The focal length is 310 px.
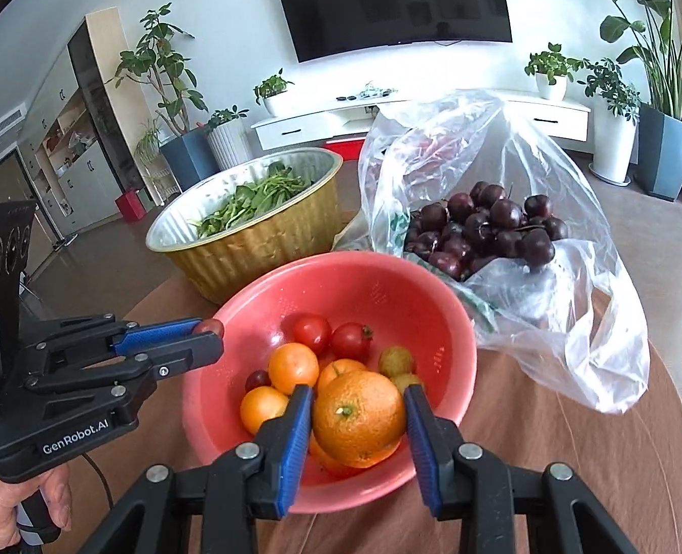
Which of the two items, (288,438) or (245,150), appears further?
(245,150)

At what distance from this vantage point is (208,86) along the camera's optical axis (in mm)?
1934

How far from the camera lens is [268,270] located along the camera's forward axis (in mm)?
295

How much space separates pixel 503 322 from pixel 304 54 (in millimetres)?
2165

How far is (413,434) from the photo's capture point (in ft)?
0.308

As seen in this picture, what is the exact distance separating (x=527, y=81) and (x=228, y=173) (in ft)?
6.368

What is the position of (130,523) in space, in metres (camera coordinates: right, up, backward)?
(-0.053, -0.057, -0.044)

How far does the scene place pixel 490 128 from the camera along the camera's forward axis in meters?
0.234

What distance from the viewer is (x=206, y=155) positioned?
2181 millimetres

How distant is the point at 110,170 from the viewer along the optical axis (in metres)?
2.531

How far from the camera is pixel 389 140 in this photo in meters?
0.245

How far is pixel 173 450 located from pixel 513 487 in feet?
0.849

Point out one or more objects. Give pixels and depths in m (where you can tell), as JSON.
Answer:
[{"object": "clear plastic bag", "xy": [585, 318]}, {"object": "pink colander", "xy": [356, 276], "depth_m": 0.251}, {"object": "red plum", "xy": [209, 326], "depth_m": 0.168}, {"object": "large orange", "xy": [358, 416], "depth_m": 0.100}]

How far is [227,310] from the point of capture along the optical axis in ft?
0.790

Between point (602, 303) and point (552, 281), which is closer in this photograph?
point (602, 303)

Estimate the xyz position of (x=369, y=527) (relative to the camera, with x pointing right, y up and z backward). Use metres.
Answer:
(0.015, -0.149, -0.141)

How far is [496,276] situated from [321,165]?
264 mm

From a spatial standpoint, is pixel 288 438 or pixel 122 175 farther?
pixel 122 175
